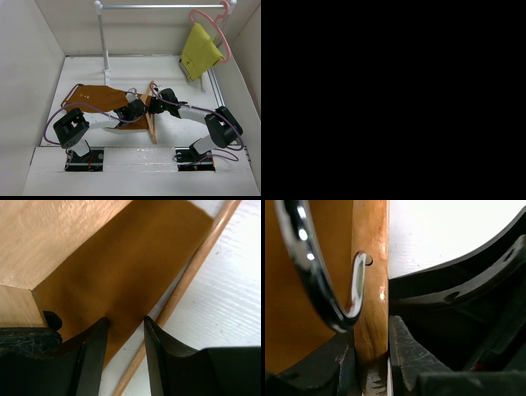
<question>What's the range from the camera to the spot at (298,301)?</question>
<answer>0.177 m from the camera.</answer>
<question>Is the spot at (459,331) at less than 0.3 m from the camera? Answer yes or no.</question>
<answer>Yes.</answer>
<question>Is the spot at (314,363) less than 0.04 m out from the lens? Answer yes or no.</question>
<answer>No.</answer>
